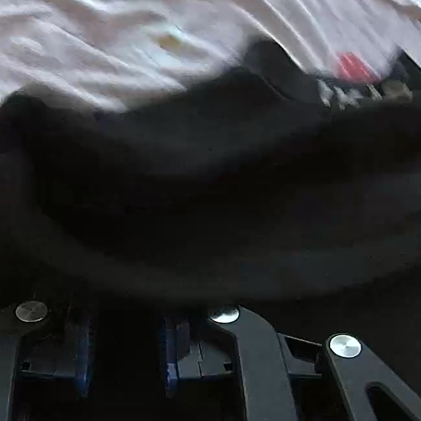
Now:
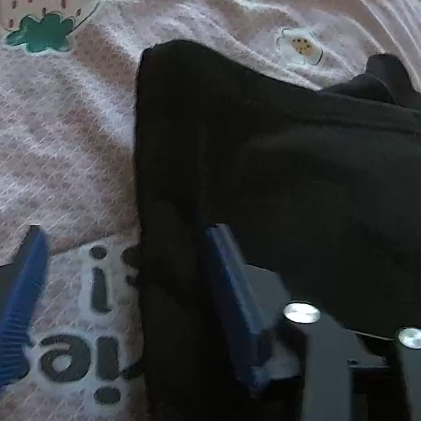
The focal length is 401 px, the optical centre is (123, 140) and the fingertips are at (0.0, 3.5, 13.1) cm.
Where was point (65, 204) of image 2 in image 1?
out of view
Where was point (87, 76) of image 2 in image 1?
out of view
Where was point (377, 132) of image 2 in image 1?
[241, 132]
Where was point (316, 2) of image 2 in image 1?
out of view
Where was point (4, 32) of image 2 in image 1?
out of view
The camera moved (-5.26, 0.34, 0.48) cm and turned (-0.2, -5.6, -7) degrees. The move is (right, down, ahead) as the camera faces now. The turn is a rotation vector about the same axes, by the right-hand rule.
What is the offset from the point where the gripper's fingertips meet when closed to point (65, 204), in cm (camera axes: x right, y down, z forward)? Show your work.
In image 1: out of view, so can't triangulate
Depth ~ 14.4 cm
Right of the camera = (x - centre x) * depth / focal length = (65 - 123) * 14.4 / 401 = -2.1 cm
Down from the camera = (y - centre y) * depth / focal length = (204 - 140) * 14.4 / 401 = 2.3 cm
Offset = (right, down, depth) - fingertips = (-2.1, 2.3, 14.4) - (0.0, 3.5, 13.1) = (-2.1, -1.2, 1.3) cm
Between the fingers? no
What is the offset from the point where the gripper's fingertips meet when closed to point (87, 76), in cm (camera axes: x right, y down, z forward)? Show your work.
In image 1: out of view, so can't triangulate
Depth ~ 18.1 cm
Right of the camera = (x - centre x) * depth / focal length = (87 - 123) * 18.1 / 401 = -1.6 cm
Down from the camera = (y - centre y) * depth / focal length = (76 - 140) * 18.1 / 401 = -2.9 cm
Offset = (right, down, depth) - fingertips = (-1.6, -2.9, 18.1) - (0.0, 3.5, 13.1) = (-1.6, -6.4, 5.0) cm
Between the fingers? no
